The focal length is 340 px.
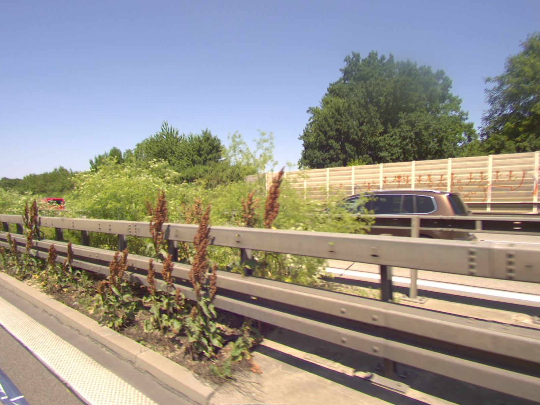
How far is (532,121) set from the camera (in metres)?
23.8

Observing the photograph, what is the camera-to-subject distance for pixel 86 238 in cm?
784

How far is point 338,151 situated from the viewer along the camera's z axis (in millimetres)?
37870

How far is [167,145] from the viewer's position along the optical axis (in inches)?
2123

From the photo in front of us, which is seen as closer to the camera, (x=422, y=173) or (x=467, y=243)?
(x=467, y=243)

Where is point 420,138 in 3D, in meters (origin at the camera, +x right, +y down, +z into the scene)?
(18.78, -7.79, 42.82)

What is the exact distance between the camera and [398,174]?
22.1m

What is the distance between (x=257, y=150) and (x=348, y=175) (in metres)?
20.2

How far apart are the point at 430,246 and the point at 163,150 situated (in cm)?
5452

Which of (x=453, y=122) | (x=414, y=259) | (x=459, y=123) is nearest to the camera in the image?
(x=414, y=259)

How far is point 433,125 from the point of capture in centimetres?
3867

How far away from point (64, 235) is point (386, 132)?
153 ft

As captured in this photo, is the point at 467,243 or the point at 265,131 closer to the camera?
the point at 467,243

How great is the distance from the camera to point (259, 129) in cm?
416

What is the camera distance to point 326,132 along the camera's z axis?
124ft

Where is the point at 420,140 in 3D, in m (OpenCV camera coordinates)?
(18.43, -7.37, 42.08)

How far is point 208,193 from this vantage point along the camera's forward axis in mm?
5089

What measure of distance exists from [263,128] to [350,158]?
33.7m

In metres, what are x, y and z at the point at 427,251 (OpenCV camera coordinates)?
(0.96, 0.29, 2.11)

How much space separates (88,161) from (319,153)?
5372 centimetres

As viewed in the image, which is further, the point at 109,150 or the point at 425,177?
the point at 109,150

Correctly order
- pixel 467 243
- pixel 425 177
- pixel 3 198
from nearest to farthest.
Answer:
1. pixel 467 243
2. pixel 3 198
3. pixel 425 177

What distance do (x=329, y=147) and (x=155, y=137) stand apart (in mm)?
28941
